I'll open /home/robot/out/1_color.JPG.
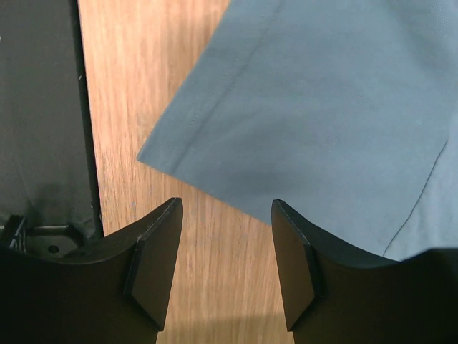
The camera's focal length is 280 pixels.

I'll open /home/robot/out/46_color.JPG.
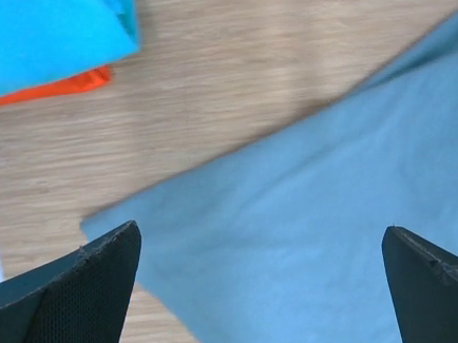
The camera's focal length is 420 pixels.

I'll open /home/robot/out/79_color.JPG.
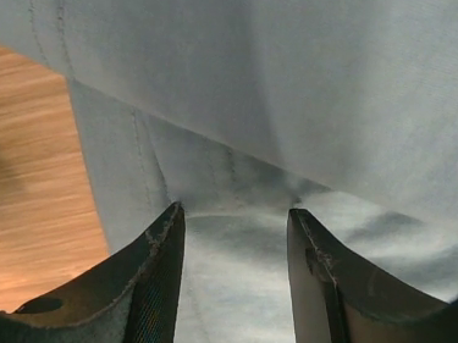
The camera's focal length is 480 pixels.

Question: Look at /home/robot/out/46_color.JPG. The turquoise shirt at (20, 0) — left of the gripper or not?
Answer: Yes.

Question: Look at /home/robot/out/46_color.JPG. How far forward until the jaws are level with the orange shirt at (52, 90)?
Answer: 0.19m.

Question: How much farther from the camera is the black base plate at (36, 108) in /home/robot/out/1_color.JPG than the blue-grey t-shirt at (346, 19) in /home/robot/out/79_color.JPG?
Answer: 0.05m.

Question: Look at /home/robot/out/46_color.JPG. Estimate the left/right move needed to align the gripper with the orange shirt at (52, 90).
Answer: Left by 0.17m.

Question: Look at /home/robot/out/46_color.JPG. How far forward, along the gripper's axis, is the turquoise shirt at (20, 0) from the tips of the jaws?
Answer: 0.19m.

